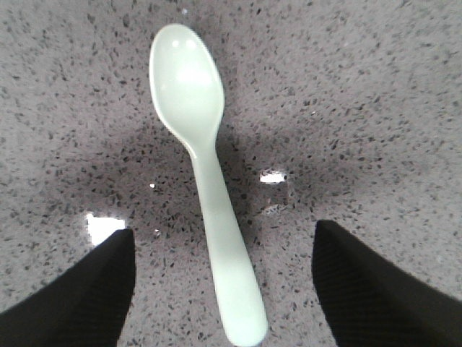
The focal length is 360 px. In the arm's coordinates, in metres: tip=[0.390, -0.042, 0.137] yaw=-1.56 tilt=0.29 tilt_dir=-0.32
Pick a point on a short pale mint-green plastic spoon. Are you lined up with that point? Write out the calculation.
Short pale mint-green plastic spoon: pixel (186, 88)
Going straight down, the gripper lands at: (209, 206)
Offset right in the image: about -0.011 m
Offset up in the image: about 0.057 m
Image right, in the arm's axes = (cos(yaw), sin(yaw)) = (cos(-1.56), sin(-1.56)) = (0.011, -1.000)
Image up, in the arm's axes = (-sin(yaw), cos(yaw)) = (1.000, 0.011)
Move = offset right * image right + offset up * image up = -0.011 * (0.011, -1.000) + 0.057 * (1.000, 0.011) = (0.057, 0.012) m
New position = tip + move = (0.390, -0.042) + (0.057, 0.012) = (0.447, -0.030) m
Length of the move = sqrt(0.057^2 + 0.012^2) = 0.058 m
Lined up (within 0.02 m)? 0.058 >= 0.02, so no
